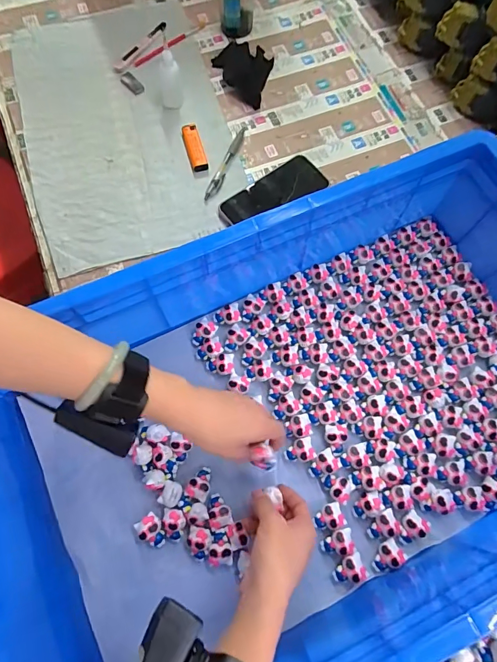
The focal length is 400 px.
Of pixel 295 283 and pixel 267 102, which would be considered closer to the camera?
pixel 295 283

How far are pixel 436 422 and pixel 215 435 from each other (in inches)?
10.67

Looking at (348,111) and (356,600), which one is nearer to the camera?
(356,600)

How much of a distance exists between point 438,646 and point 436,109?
726 millimetres

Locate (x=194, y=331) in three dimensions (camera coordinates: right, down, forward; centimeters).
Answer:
(-6.9, 0.1, 50.7)

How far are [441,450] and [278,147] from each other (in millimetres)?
496

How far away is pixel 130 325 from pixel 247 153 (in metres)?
0.348

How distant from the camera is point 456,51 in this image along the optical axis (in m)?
0.623

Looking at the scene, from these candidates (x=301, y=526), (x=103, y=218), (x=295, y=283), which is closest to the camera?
(x=301, y=526)

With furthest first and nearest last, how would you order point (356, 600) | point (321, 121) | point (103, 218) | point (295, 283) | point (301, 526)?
1. point (321, 121)
2. point (103, 218)
3. point (295, 283)
4. point (356, 600)
5. point (301, 526)

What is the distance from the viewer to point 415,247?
54.4 centimetres

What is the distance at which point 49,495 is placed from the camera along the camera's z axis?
0.451 meters

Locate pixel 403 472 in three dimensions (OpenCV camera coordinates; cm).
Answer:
(17.8, 16.2, 45.4)

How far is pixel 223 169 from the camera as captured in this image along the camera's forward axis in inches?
24.06

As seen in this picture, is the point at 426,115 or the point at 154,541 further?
the point at 426,115

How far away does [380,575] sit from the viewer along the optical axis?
42.1 centimetres

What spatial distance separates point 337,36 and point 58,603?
0.933 meters

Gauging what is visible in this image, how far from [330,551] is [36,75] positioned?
848 millimetres

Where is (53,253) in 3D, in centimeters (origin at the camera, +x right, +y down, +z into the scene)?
(-28.0, -11.1, 56.8)

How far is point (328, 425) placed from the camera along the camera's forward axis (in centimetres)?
46.8

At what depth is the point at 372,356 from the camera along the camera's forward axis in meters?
0.494

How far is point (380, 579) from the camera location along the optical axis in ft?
1.372

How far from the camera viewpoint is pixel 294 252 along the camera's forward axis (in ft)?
1.638
